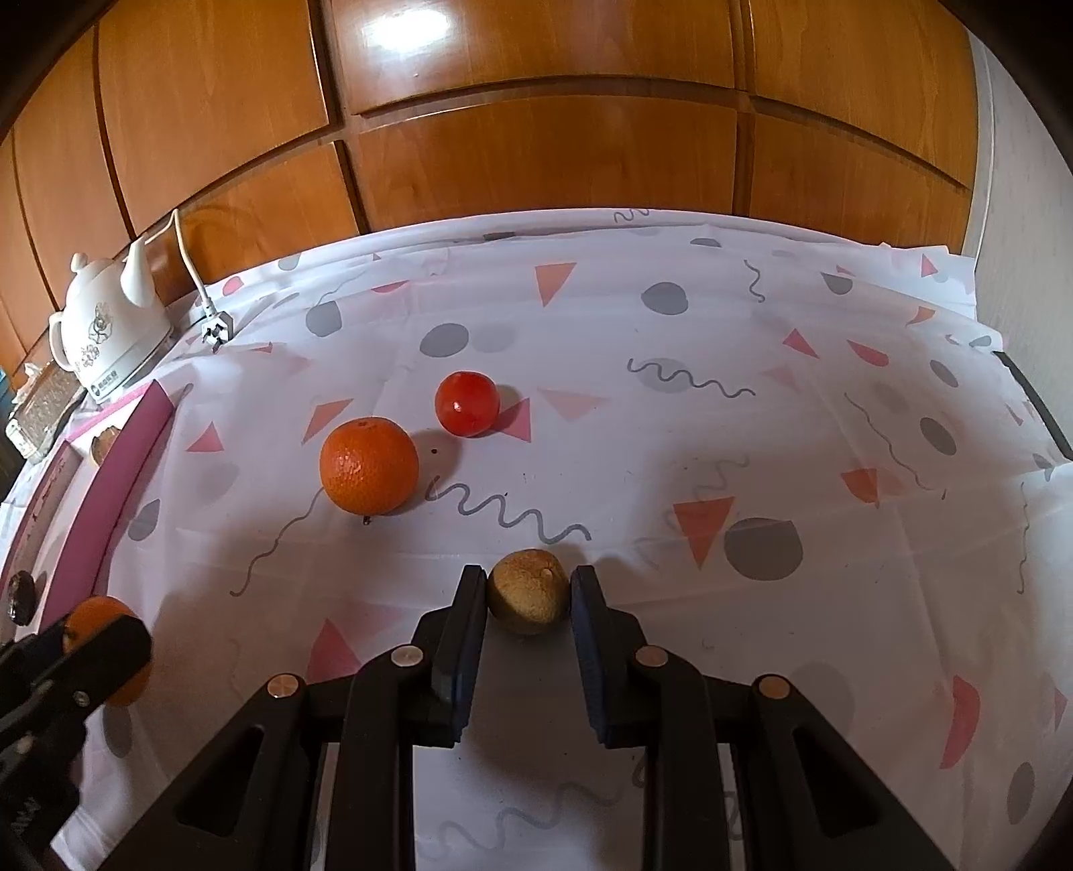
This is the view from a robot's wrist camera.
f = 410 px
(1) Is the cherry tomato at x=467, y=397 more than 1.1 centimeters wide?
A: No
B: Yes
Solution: B
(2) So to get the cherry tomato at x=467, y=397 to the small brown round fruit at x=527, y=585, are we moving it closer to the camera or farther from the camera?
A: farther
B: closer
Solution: B
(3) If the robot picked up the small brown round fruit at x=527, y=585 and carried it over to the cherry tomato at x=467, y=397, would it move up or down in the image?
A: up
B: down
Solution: A
